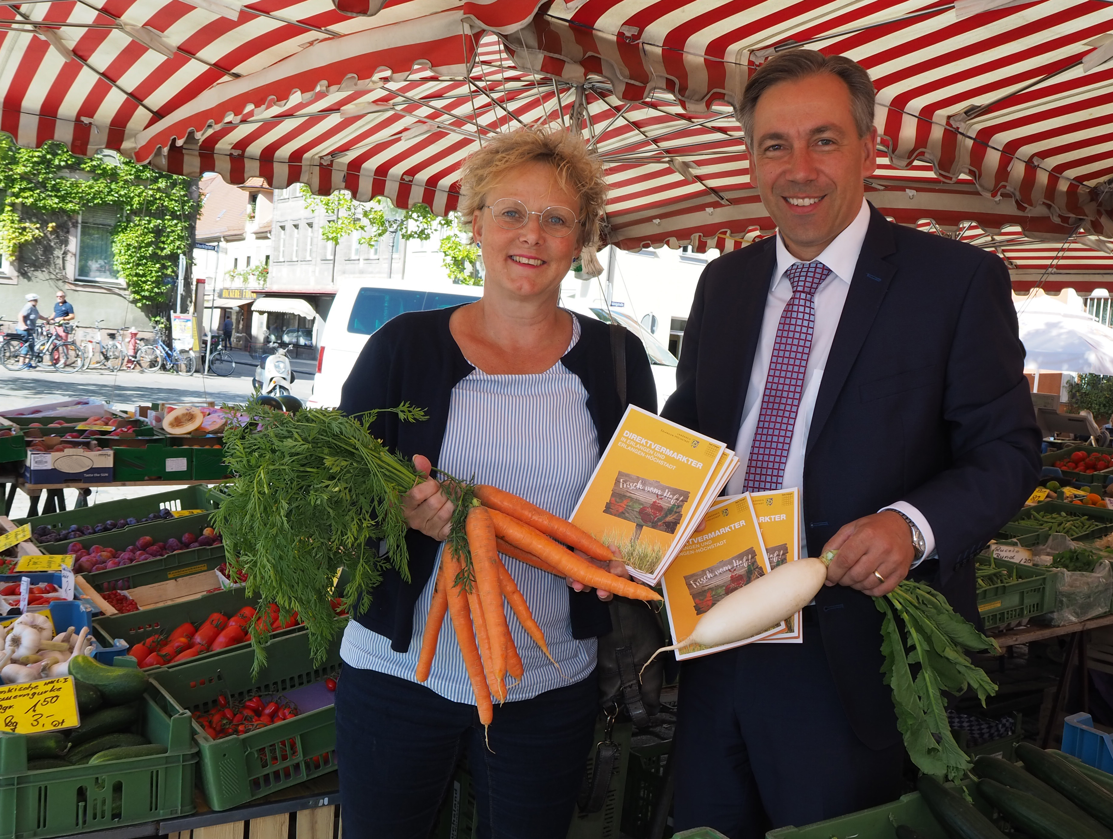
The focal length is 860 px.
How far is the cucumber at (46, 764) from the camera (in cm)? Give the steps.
Edge pixels: (27, 765), (70, 762)
True size ≈ 10.9 cm
Size in pixels = sqrt((70 - 27)^2 + (765 - 762)^2) = 43 px
Distance = focal length * true size / size in pixels = 860 * 10.9 / 43 = 218.0 cm
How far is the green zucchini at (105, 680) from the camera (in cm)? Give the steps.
Edge pixels: (68, 666), (147, 686)
True size ≈ 23.5 cm
Size in pixels = sqrt((147 - 68)^2 + (686 - 666)^2) = 81 px
Distance = focal length * true size / size in pixels = 860 * 23.5 / 81 = 249.5 cm
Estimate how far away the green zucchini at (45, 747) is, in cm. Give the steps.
Edge pixels: (26, 746), (69, 743)
True size ≈ 11.2 cm
Size in pixels = sqrt((69 - 26)^2 + (746 - 743)^2) = 43 px
Distance = focal length * true size / size in pixels = 860 * 11.2 / 43 = 224.0 cm
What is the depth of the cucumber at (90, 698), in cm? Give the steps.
Edge pixels: (81, 680), (81, 714)
True size ≈ 9.7 cm
Size in pixels = 714 - 680 = 34 px
Distance = focal length * true size / size in pixels = 860 * 9.7 / 34 = 245.4 cm
